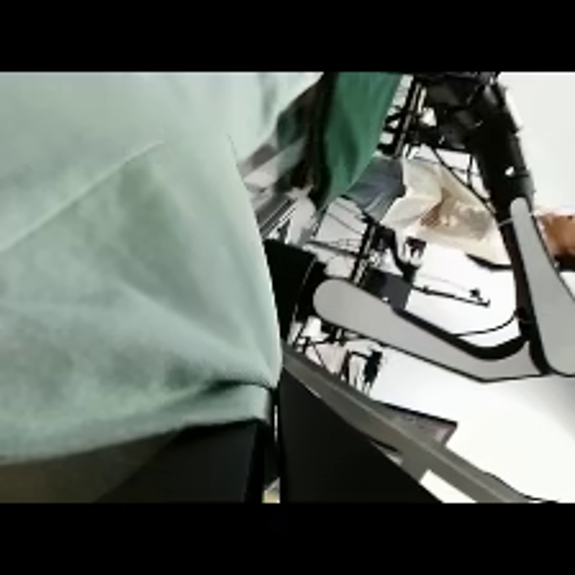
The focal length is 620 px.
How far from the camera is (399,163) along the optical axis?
2.037 meters

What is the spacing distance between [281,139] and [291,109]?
0.132 feet

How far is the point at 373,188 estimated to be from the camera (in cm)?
201.9

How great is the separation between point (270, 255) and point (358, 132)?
0.938 feet

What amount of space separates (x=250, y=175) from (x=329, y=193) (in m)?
0.303

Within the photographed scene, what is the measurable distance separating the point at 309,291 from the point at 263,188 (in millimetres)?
149

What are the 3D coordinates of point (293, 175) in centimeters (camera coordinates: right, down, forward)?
(3.9, -18.5, 93.9)

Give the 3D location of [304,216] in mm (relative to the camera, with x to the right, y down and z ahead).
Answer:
(61, -138, 1057)

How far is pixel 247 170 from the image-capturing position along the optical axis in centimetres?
70.2

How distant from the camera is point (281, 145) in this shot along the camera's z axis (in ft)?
2.630

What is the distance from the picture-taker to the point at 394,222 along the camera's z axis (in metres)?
2.081

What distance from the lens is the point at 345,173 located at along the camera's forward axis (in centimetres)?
98.4

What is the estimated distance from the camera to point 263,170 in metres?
0.760

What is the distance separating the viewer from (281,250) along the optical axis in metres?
0.769

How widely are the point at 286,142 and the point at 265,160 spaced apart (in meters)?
0.079

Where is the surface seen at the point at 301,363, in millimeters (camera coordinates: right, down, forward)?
(30, 60, 561)

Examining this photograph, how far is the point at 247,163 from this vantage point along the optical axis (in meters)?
0.698
